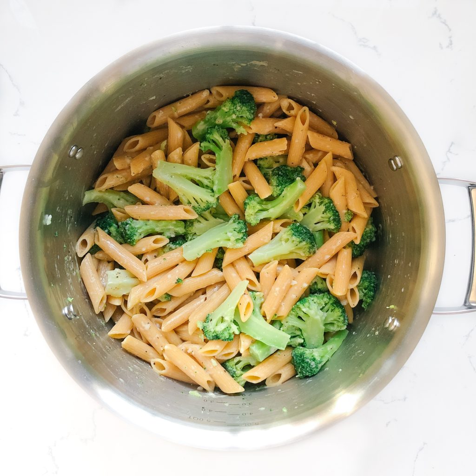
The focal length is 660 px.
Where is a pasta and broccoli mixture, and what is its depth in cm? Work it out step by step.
Pixel: (231, 241)
Edge pixels: (193, 383), (269, 91)
Apparent size = sqrt((269 - 193)^2 + (383 - 91)^2) = 302 px
Actual size: about 22.7 cm
Depth = focal length * actual size / apparent size = 660 * 22.7 / 302 = 49.6 cm
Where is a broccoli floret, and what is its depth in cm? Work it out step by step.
Pixel: (286, 245)
Edge pixels: (249, 258), (314, 236)
Apparent size = sqrt((314 - 249)^2 + (258 - 236)^2) = 69 px
Actual size: about 5.1 cm
Depth = focal length * actual size / apparent size = 660 * 5.1 / 69 = 48.8 cm
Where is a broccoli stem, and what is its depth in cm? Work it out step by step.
Pixel: (261, 326)
Edge pixels: (249, 293), (282, 349)
Apparent size = sqrt((282 - 249)^2 + (349 - 293)^2) = 65 px
Actual size: about 4.8 cm
Depth = focal length * actual size / apparent size = 660 * 4.8 / 65 = 48.7 cm
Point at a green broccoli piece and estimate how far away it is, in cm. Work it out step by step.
Pixel: (221, 156)
Edge pixels: (215, 127), (224, 191)
Apparent size = sqrt((224 - 215)^2 + (191 - 127)^2) = 65 px
Actual size: about 4.8 cm
Depth = focal length * actual size / apparent size = 660 * 4.8 / 65 = 48.7 cm
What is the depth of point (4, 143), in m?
0.540
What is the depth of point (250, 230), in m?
0.513
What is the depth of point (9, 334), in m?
0.532
